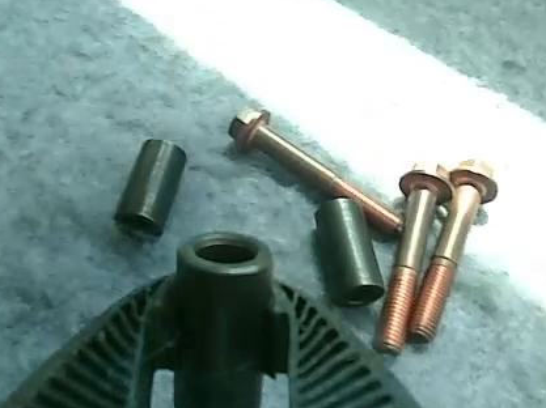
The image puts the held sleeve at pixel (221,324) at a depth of 11.3 cm.
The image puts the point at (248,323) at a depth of 11.4 cm.
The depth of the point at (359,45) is 28.2 cm.
